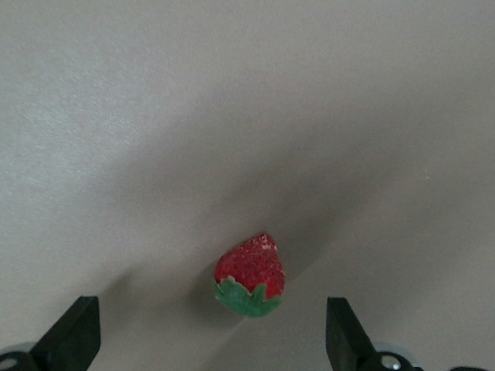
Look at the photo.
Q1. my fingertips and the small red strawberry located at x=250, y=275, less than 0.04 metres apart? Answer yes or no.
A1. yes

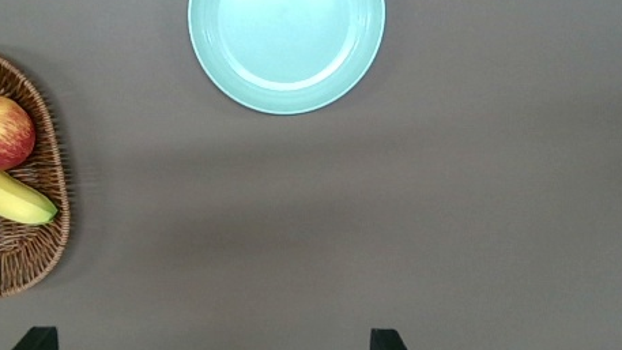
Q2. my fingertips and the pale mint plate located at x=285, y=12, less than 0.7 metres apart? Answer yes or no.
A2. yes

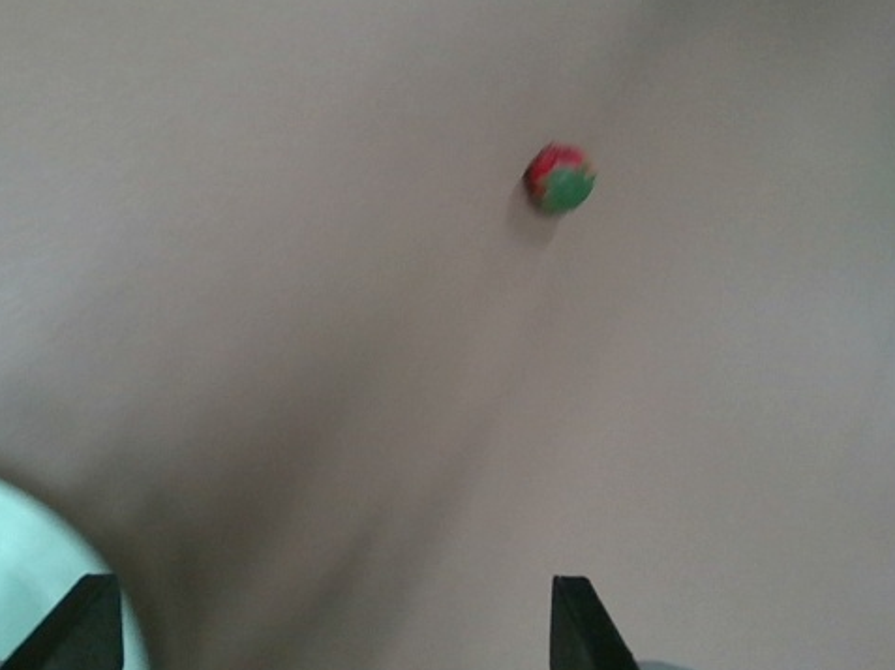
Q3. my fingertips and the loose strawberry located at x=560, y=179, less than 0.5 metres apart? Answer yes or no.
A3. yes

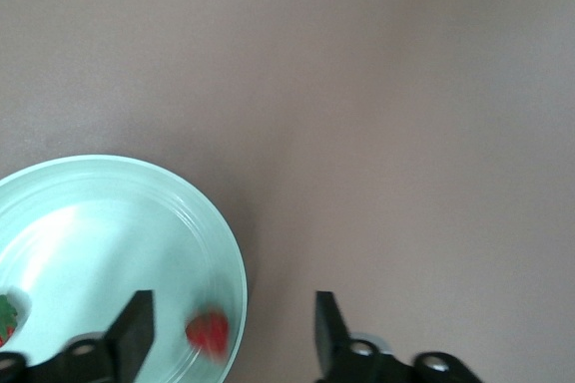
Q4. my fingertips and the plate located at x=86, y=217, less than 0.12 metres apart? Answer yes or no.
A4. no

